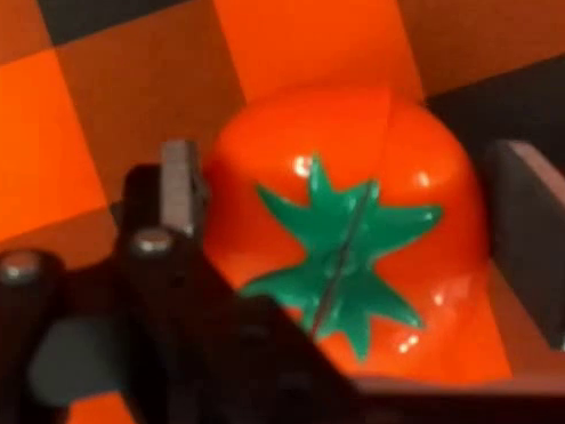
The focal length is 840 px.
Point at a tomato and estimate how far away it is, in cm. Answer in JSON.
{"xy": [345, 217], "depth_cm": 15.1}
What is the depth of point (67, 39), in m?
0.212
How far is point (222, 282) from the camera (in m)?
0.114
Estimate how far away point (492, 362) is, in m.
0.217
